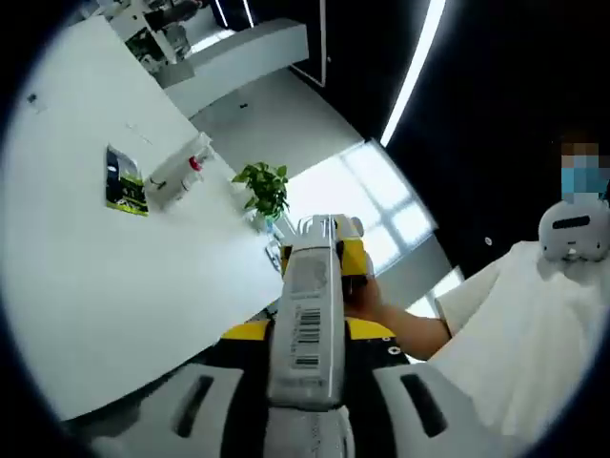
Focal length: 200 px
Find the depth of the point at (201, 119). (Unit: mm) 2933 mm
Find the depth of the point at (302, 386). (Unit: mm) 61 mm
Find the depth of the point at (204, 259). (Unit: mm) 463 mm
